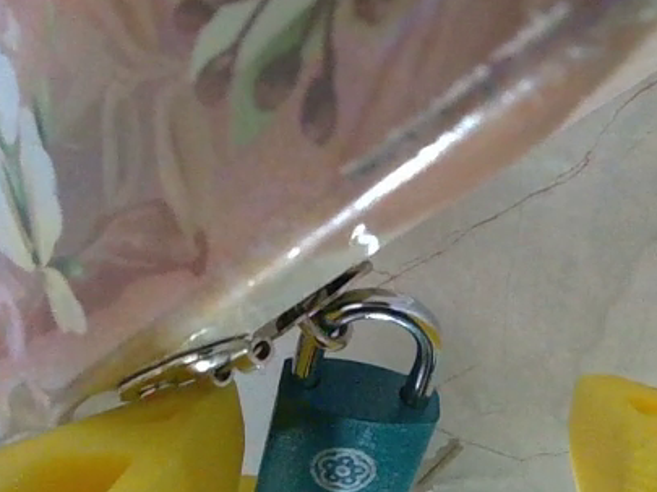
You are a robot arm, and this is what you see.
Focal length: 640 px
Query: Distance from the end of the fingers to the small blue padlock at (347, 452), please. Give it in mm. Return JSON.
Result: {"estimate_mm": 11}
